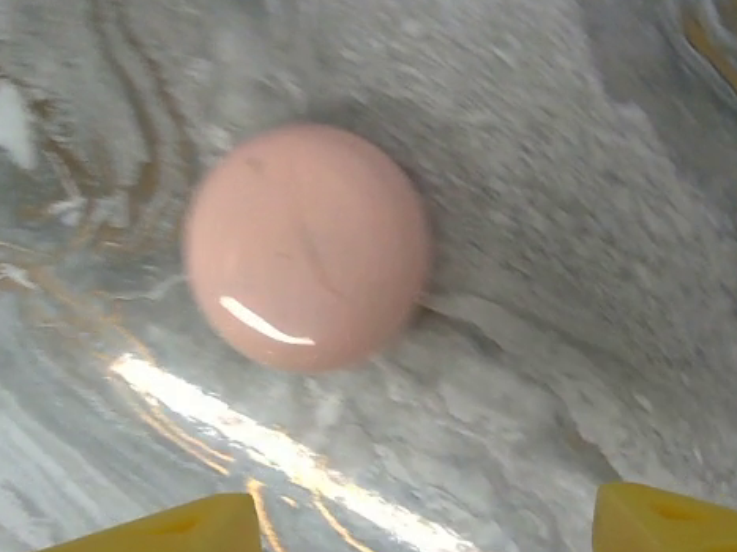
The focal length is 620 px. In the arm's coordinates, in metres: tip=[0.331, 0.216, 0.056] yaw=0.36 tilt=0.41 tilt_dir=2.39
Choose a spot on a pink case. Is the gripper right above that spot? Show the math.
Pink case: at (308, 246)
Where the gripper would land: (460, 431)
Error right in the picture: about -0.025 m
Error up in the picture: about 0.041 m
Picture right, in the arm's axes = (cos(yaw), sin(yaw)) = (cos(0.36), sin(0.36)) = (0.936, 0.352)
Picture up, in the arm's axes = (-sin(yaw), cos(yaw)) = (-0.352, 0.936)
Move = error right * picture right + error up * picture up = -0.025 * (0.936, 0.352) + 0.041 * (-0.352, 0.936) = (-0.038, 0.030) m
Target = tip + move = (0.331, 0.216) + (-0.038, 0.030) = (0.293, 0.246) m
Length of the move = sqrt((-0.038)^2 + 0.030^2) = 0.048 m
Lined up (within 0.02 m)? 0.048 >= 0.02, so no
